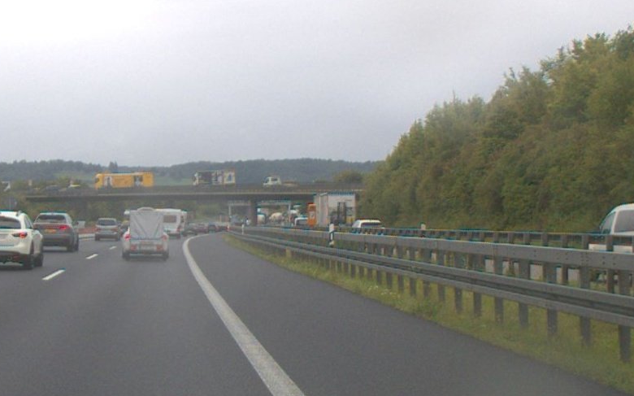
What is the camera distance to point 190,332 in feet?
58.4

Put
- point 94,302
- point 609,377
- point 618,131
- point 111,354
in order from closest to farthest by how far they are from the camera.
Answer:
point 609,377
point 111,354
point 94,302
point 618,131

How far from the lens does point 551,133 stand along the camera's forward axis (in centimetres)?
8038

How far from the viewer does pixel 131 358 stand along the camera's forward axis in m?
14.2

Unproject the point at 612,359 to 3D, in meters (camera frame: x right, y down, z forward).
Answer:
(3.12, 1.64, 14.36)

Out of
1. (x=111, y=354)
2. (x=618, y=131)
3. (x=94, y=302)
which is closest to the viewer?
(x=111, y=354)

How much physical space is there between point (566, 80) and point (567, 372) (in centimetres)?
7010

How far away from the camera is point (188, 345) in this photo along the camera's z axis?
15777 millimetres

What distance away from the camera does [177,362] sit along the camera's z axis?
13.8 metres

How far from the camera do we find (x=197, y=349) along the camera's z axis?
51.0ft

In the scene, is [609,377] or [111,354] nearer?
[609,377]

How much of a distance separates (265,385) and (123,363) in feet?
7.24

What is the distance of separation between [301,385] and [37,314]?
28.9 ft

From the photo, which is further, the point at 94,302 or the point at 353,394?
the point at 94,302

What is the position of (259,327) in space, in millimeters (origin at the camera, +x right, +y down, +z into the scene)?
(-806, 1733, 18465)

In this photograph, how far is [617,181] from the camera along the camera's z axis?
2603 inches

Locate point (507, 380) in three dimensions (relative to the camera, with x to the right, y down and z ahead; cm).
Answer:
(186, 171, 1315)

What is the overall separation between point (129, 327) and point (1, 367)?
5018 mm

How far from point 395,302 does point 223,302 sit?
3.21 metres

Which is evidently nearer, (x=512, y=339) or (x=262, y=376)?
(x=262, y=376)

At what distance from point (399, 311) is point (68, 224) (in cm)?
3766

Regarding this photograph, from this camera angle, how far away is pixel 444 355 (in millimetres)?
15255

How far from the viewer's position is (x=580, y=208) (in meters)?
71.1
